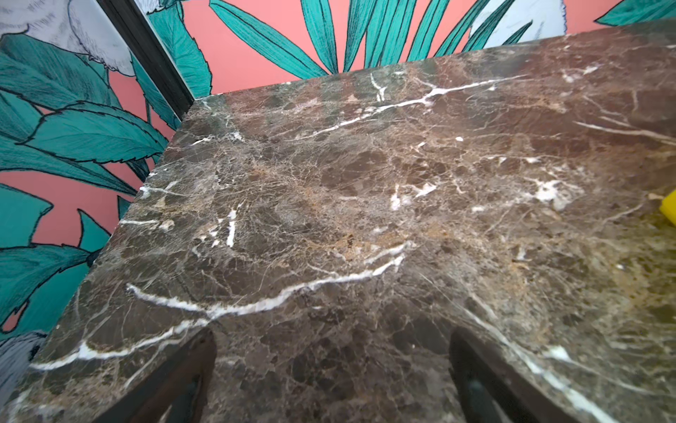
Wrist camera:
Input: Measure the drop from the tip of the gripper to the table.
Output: Roughly 61 millimetres
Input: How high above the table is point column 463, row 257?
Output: Roughly 0 millimetres
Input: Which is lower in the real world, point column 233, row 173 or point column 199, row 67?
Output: Point column 233, row 173
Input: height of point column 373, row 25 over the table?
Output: Roughly 37 millimetres
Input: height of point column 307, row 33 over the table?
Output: Roughly 43 millimetres
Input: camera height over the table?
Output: Roughly 165 millimetres
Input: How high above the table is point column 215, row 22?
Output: Roughly 77 millimetres
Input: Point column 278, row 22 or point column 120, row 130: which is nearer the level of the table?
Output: Point column 120, row 130
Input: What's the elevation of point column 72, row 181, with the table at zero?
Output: Roughly 24 millimetres
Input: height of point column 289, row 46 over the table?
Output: Roughly 32 millimetres
